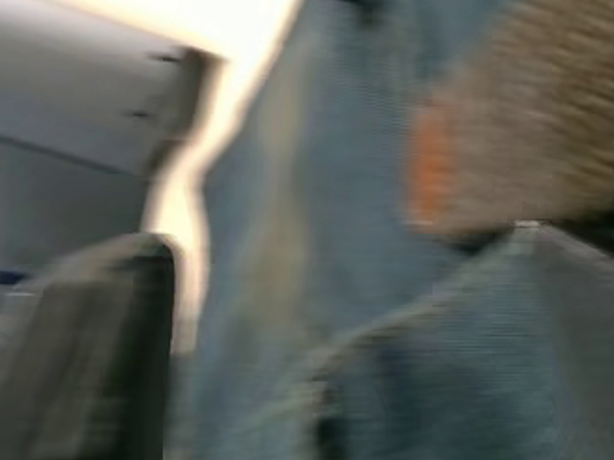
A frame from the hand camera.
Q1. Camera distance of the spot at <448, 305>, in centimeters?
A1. 13.6 centimeters

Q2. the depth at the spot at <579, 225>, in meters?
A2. 0.100 meters

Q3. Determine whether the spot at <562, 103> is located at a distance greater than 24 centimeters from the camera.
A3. no

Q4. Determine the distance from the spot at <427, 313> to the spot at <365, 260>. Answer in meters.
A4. 0.050 meters

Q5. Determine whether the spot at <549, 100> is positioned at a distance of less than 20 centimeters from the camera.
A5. yes

